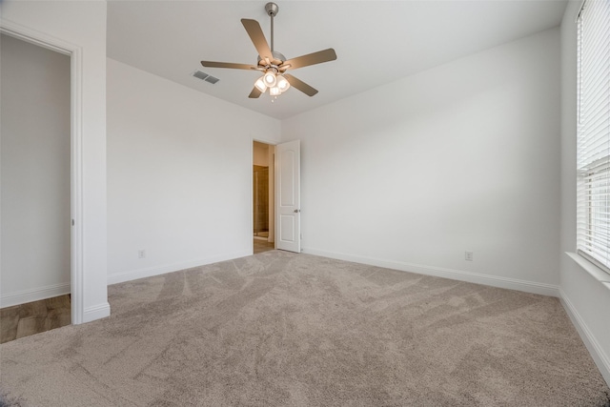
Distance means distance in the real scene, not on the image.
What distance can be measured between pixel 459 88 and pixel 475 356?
309 centimetres

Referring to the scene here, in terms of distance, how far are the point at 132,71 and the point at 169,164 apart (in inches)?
50.2

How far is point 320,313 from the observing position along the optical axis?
2248 mm

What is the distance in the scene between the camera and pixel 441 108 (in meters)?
3.28

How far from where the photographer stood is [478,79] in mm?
3000

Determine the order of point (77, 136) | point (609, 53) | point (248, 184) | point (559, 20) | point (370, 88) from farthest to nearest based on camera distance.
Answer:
point (248, 184), point (370, 88), point (559, 20), point (77, 136), point (609, 53)

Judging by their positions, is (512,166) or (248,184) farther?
(248,184)

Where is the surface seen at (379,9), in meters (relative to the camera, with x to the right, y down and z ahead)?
(0.71, -1.86, 2.29)

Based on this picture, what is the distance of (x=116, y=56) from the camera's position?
119 inches

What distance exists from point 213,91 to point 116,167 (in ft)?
6.07

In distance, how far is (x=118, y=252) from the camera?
10.2 feet

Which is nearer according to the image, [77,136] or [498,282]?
[77,136]

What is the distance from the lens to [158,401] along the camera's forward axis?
1246 millimetres

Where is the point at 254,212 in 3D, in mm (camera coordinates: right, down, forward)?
(-1638, 281, 7852)

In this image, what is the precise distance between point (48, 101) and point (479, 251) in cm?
541

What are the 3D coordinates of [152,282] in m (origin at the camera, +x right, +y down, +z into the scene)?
(-1.97, 1.02, 3.10)

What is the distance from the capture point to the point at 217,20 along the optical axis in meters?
2.43

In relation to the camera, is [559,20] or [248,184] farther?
[248,184]

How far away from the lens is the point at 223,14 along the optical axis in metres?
2.36

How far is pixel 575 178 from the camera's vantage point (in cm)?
212

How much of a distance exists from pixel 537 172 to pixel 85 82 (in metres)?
4.58

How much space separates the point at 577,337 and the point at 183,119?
500 cm

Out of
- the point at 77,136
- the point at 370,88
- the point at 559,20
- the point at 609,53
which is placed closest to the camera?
the point at 609,53
